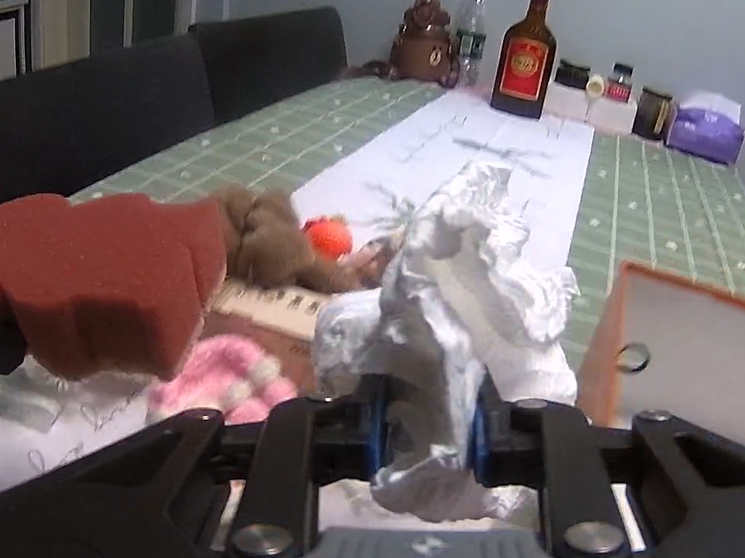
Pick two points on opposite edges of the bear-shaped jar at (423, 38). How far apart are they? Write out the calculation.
Physical size ≈ 11.5 cm
Opposite edges: (396, 35), (452, 43)
Size in pixels = √((452 − 396)² + (43 − 35)²) = 57 px
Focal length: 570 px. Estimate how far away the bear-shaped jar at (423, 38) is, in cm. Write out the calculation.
Depth = focal length × physical size / size in pixels = 570 × 11.5 / 57 = 115.0 cm
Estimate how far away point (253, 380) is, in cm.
27.6
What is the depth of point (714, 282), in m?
0.578
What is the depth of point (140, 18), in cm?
151.8
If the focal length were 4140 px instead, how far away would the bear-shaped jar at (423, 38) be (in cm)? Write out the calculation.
Depth = focal length × physical size / size in pixels = 4140 × 11.5 / 57 = 835.3 cm
